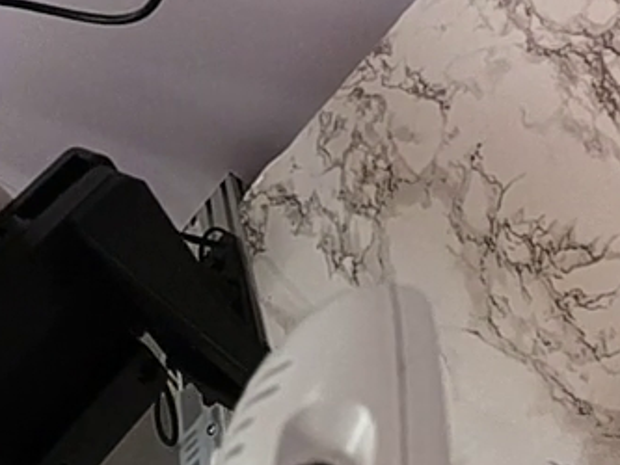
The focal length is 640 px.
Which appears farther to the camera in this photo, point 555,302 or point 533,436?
point 555,302

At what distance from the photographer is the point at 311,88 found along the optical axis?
2.329ft

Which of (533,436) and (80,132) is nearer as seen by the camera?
(533,436)

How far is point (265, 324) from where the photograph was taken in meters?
0.53

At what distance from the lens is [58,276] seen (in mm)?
147

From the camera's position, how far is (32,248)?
0.14 metres

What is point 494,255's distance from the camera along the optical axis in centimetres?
37.1

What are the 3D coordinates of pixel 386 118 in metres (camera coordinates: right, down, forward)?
(0.066, -0.098, 0.545)

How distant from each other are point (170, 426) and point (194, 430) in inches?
2.04

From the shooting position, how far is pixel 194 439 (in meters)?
0.51

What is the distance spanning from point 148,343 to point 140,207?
0.05m

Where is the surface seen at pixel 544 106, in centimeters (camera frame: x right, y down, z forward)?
(15.4, -8.1, 39.6)

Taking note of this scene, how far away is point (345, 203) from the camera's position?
0.53 meters

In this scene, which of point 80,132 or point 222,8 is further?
point 80,132

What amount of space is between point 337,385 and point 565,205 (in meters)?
0.33

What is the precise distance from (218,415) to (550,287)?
0.29m

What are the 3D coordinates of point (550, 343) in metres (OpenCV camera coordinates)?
(0.123, 0.056, 0.309)

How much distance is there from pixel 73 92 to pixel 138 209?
579mm

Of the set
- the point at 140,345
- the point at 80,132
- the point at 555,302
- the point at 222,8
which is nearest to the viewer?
the point at 140,345

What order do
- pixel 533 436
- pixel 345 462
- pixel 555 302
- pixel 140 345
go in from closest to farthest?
pixel 345 462, pixel 140 345, pixel 533 436, pixel 555 302

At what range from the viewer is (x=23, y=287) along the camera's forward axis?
14.0 centimetres

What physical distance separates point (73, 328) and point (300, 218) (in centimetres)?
42.3

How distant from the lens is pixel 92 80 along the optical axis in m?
0.66
